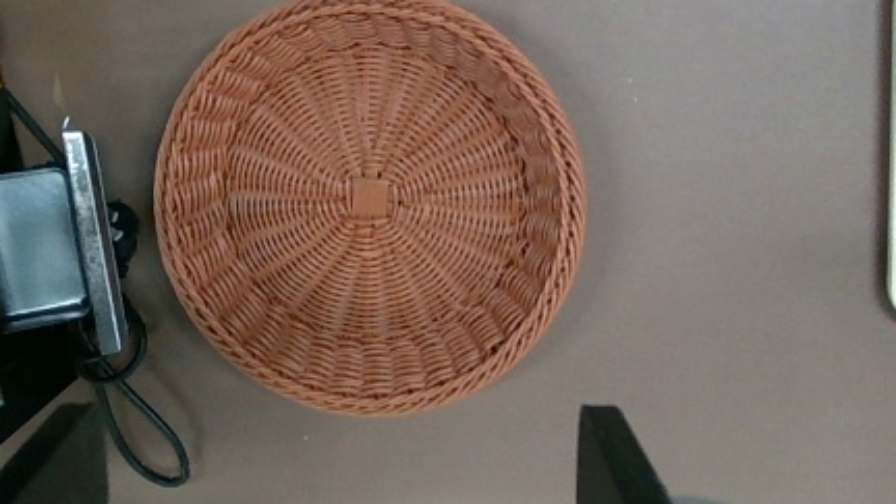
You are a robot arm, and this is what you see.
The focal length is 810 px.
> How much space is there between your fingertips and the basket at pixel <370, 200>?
Around 41.4 cm to the basket at pixel <370, 200>.
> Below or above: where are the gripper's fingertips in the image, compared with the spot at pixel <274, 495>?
In the image, the gripper's fingertips are above the spot at pixel <274, 495>.
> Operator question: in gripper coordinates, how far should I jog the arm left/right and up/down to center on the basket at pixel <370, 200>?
The gripper should go 1.3 cm left and 4.6 cm down.
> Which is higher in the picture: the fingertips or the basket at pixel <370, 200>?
The basket at pixel <370, 200> is higher in the picture.
